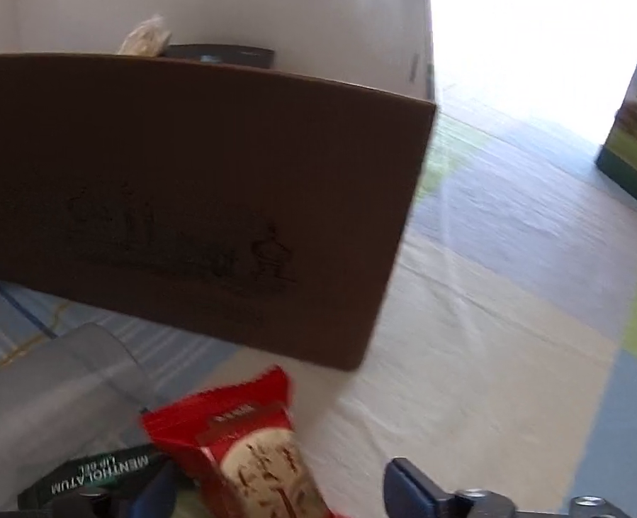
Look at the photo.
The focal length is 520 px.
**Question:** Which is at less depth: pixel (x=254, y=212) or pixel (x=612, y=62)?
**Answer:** Pretty sure it's pixel (x=254, y=212).

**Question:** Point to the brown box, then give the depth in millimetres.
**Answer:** (x=109, y=205), 181 millimeters

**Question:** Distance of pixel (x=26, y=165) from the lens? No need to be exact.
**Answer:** Roughly 175 millimeters.

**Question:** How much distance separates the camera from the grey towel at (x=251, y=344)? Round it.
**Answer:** I don't see a grey towel.

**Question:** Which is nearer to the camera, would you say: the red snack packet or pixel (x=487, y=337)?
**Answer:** I'd say the red snack packet.

